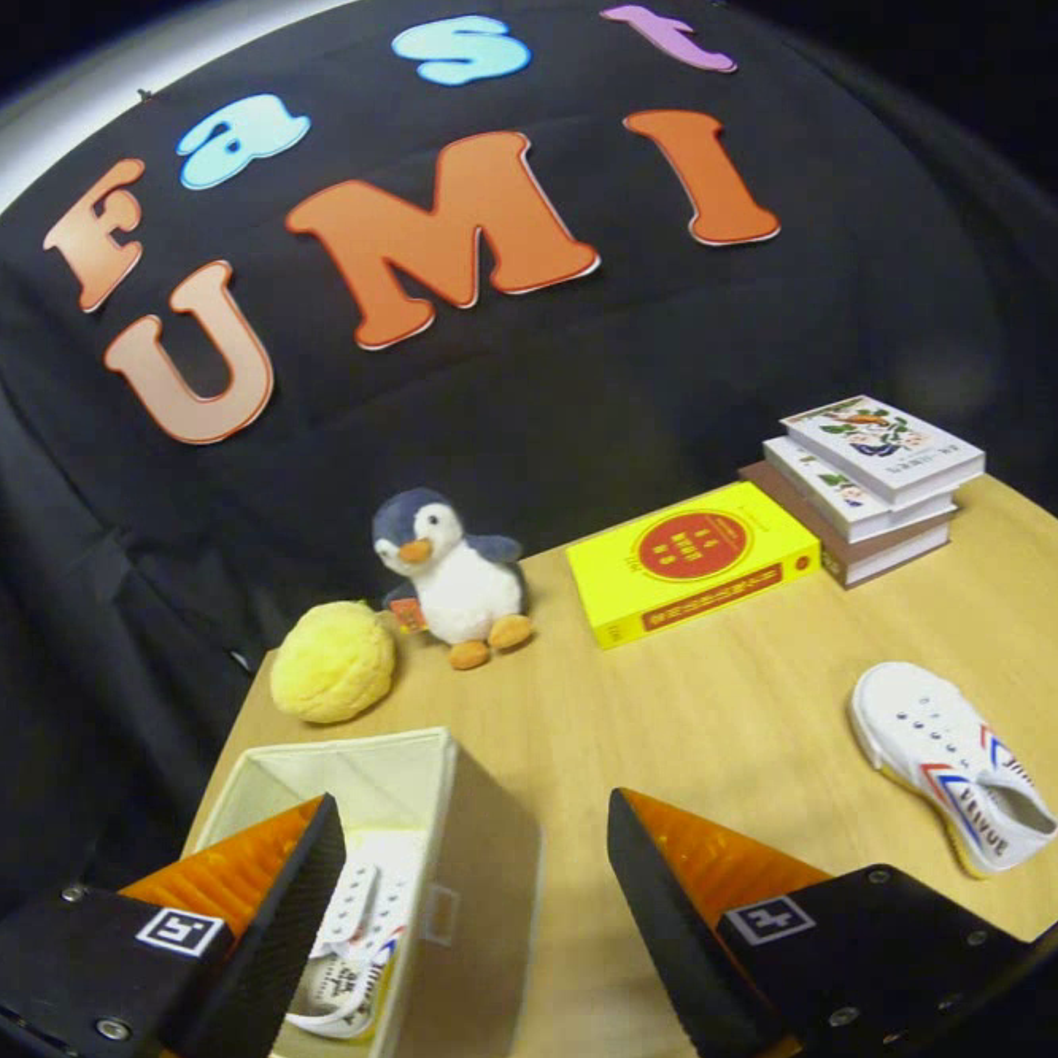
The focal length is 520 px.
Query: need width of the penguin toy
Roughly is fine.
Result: 129 millimeters
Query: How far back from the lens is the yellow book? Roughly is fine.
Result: 531 millimeters
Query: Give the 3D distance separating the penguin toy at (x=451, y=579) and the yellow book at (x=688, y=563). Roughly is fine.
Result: 261 millimeters
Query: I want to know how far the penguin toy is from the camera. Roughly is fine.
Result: 570 millimeters
